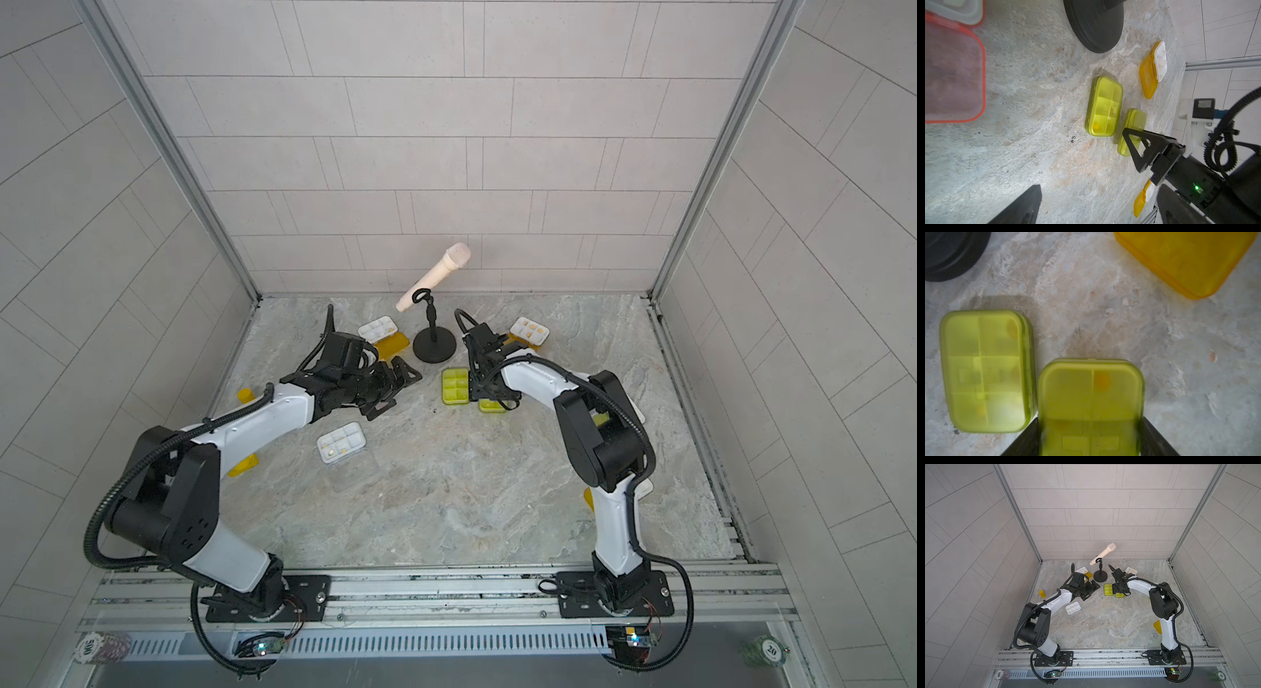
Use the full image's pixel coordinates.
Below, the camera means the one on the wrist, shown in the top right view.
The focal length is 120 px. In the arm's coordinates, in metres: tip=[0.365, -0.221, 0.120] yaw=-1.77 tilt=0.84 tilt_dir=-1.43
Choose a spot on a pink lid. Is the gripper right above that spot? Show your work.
Pink lid: at (954, 77)
Going straight down, the gripper lands at: (1042, 147)
Error right in the picture ~ -0.064 m
Error up in the picture ~ 0.078 m
Picture right, in the arm's axes = (cos(yaw), sin(yaw)) = (cos(-1.77), sin(-1.77)) = (-0.198, -0.980)
Picture up, in the arm's axes = (-sin(yaw), cos(yaw)) = (0.980, -0.198)
Move = error right * picture right + error up * picture up = -0.064 * (-0.198, -0.980) + 0.078 * (0.980, -0.198) = (0.089, 0.047) m
New position = tip + move = (0.365, -0.221) + (0.089, 0.047) = (0.454, -0.174) m
Length of the move = sqrt(0.089**2 + 0.047**2) = 0.101 m
Lined up (within 0.02 m)? 0.101 >= 0.02, so no
